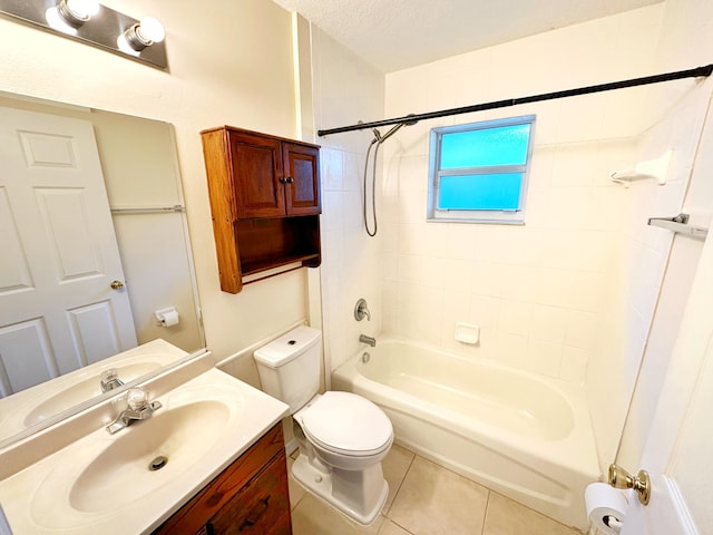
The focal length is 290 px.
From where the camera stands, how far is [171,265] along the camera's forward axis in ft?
3.61

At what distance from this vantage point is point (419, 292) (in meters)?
2.30

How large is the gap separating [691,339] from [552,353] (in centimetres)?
161

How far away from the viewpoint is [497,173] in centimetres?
192

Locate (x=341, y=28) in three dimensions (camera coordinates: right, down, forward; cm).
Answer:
(-8, -127, 154)

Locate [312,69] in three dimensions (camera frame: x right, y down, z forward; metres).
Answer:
(-0.23, -1.05, 1.53)

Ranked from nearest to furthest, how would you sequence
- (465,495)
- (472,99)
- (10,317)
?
(10,317) < (465,495) < (472,99)

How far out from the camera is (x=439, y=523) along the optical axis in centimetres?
142

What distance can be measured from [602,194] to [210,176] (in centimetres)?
199

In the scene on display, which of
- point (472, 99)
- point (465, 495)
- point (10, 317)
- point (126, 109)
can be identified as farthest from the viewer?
point (472, 99)

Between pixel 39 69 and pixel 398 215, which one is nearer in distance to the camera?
pixel 39 69

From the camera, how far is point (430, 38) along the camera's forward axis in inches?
64.2

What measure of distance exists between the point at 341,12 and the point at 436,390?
8.08ft

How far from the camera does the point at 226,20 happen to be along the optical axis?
3.80 feet

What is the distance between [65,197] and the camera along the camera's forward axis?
83 centimetres

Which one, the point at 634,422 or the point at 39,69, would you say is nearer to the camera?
the point at 39,69

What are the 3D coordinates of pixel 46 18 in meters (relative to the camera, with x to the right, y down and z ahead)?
(-0.82, -0.66, 0.77)

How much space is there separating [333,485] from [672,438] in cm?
149

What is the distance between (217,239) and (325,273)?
28.5 inches

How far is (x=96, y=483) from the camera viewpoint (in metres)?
0.82

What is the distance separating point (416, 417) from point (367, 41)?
2.20 metres

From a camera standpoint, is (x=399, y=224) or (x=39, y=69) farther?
(x=399, y=224)

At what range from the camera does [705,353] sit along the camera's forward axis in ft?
1.52
